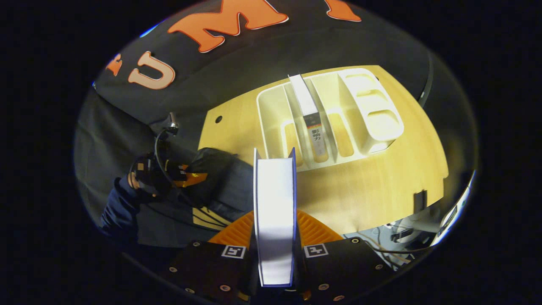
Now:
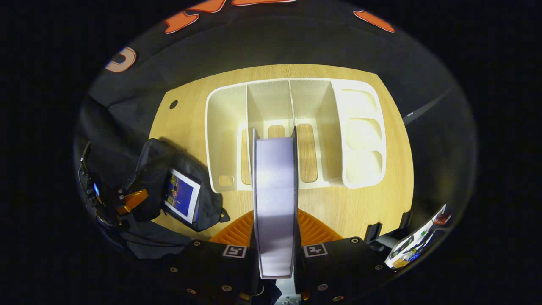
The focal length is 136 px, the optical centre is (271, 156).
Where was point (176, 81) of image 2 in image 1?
[217, 100]
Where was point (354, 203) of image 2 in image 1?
[391, 171]
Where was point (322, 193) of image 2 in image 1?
[361, 164]
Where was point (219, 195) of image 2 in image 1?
hidden
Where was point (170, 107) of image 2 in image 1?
[216, 122]
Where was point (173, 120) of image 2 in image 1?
[220, 133]
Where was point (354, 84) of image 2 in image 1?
[353, 72]
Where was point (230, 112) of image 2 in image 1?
[274, 111]
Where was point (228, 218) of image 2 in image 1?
hidden
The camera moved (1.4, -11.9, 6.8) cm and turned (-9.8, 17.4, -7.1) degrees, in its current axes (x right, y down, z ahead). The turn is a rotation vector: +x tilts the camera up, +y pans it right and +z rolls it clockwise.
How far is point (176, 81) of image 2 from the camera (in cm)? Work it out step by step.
Match in image 1: (217, 100)
Lens distortion: too large to triangulate
Depth by eye ≈ 44.8 cm
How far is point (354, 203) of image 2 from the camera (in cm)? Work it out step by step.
Match in image 1: (391, 171)
Lens distortion: too large to triangulate
Depth by eye ≈ 30.9 cm
